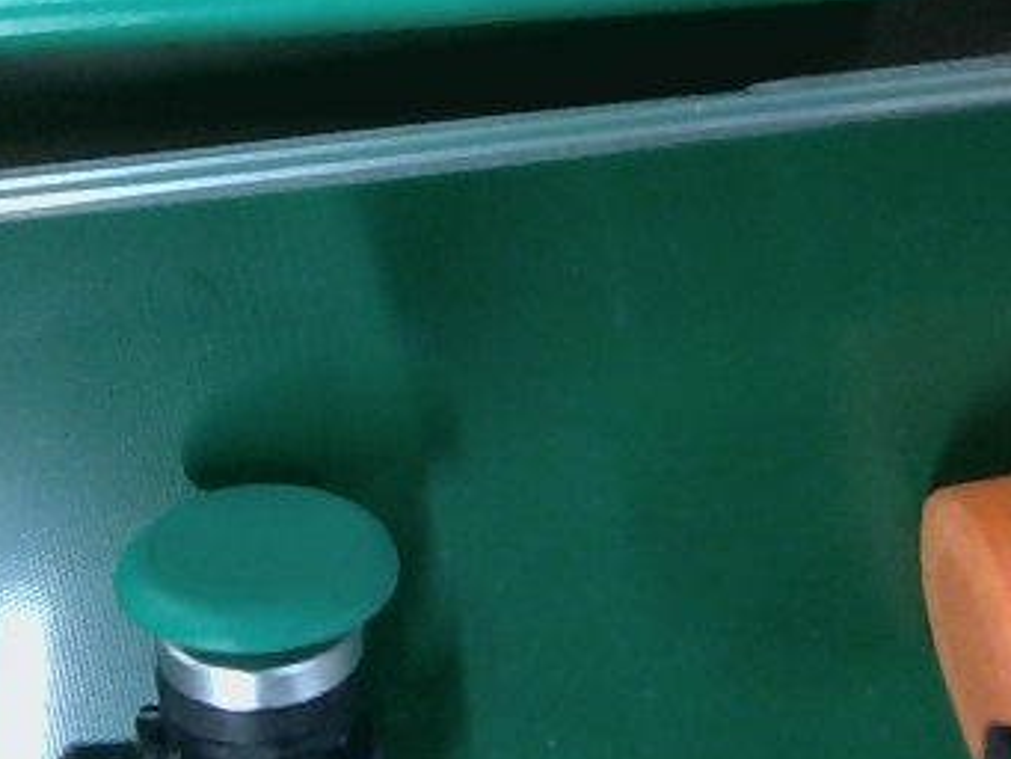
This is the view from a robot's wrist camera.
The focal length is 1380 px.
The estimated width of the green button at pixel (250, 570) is 0.037 m.
